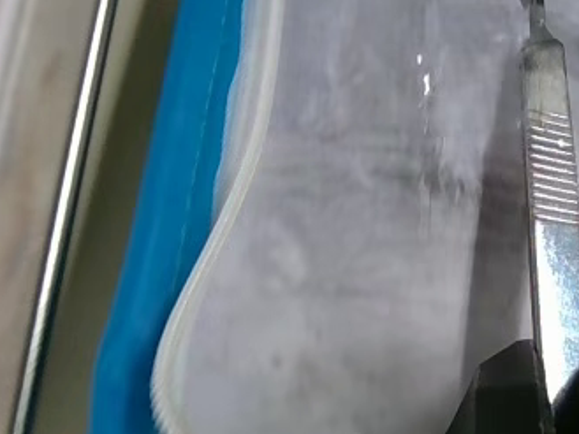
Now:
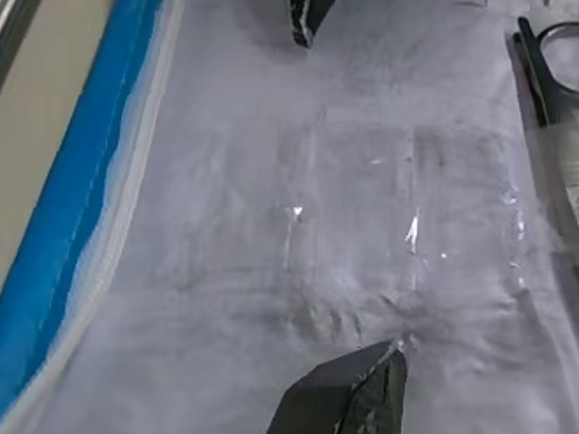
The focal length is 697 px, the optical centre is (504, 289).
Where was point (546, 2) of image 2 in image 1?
out of view
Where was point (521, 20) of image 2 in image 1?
out of view
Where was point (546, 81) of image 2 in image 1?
out of view
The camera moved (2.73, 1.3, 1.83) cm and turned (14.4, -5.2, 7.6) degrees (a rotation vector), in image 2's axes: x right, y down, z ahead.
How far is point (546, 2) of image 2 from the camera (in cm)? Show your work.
In image 1: out of view, so can't triangulate
Depth by eye ≈ 16.2 cm
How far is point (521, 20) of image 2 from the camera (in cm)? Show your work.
In image 1: out of view, so can't triangulate
Depth by eye ≈ 15.5 cm
